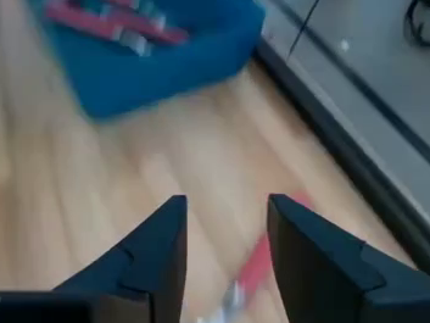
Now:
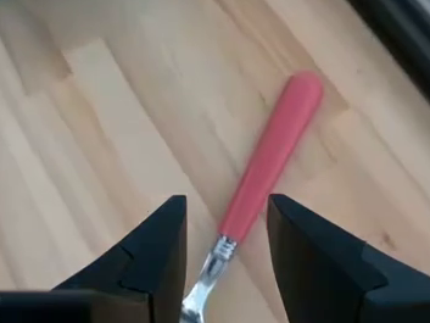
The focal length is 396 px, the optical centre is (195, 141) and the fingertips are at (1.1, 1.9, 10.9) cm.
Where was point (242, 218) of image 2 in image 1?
[248, 282]
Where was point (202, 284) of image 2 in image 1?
out of view
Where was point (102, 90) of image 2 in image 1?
[162, 191]
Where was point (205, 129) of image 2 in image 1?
[227, 217]
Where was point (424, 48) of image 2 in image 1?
[372, 183]
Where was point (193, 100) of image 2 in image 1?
[220, 201]
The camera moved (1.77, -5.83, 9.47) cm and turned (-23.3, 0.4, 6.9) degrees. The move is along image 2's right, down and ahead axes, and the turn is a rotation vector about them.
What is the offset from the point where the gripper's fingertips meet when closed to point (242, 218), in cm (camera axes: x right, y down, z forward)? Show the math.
In image 1: (248, 282)
Lens distortion: small
Without the rotation = (248, 282) rotated by (23.3, -0.4, -6.9) degrees = (249, 109)
Shift in y = 109 - 218 = -109 px
Pixels from centre = 109 - 141 = -32 px
Depth = (focal length · move down - pixels from centre · move ahead) / shift = (396 · (-5.83) - (-32) · 9.47) / (-109) = (-2308.68 - (-303.04)) / (-109) = -2005.64 / (-109) = 18.4 cm
Right of the camera = (x - centre x) · depth / focal length = (242 - 195) · 18.4 / 396 = 2.2 cm
Down from the camera = (y - centre y) · depth / focal length = (218 - 141) · 18.4 / 396 = 3.6 cm
Offset = (right, down, depth) - fingertips = (2.2, 3.6, 18.4) - (1.1, 1.9, 10.9) = (1.1, 1.7, 7.5) cm
Would closing now pinch that exact spot? no
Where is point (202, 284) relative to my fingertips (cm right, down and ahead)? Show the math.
In image 1: out of view, so can't triangulate
Estimated depth ≈ 16.8 cm
Right of the camera = (x - centre x) · depth / focal length = (202 - 195) · 16.8 / 396 = 0.3 cm
Down from the camera = (y - centre y) · depth / focal length = (284 - 141) · 16.8 / 396 = 6.1 cm
Offset = (right, down, depth) - fingertips = (0.3, 6.1, 16.8) - (1.1, 1.9, 10.9) = (-0.8, 4.2, 5.9) cm
Would closing now pinch that exact spot? no
